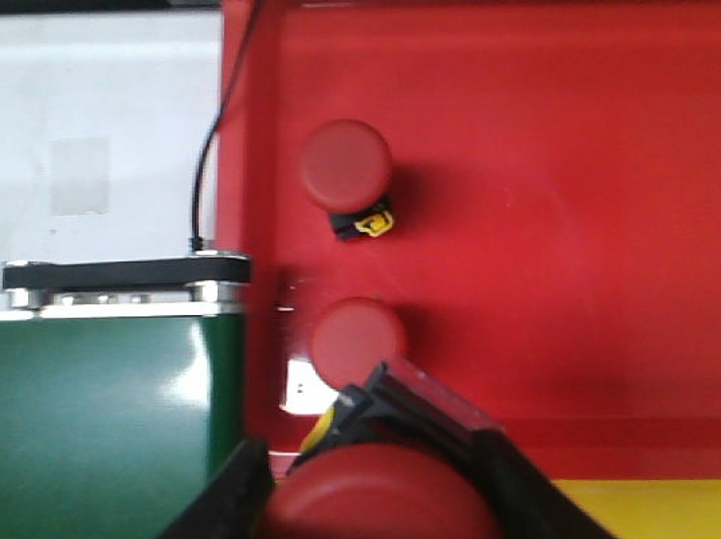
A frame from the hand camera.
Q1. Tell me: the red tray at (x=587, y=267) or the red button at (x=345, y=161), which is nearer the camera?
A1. the red button

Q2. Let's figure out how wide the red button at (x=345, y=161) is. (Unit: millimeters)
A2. 37 mm

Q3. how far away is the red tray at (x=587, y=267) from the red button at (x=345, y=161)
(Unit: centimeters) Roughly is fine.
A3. 14 cm

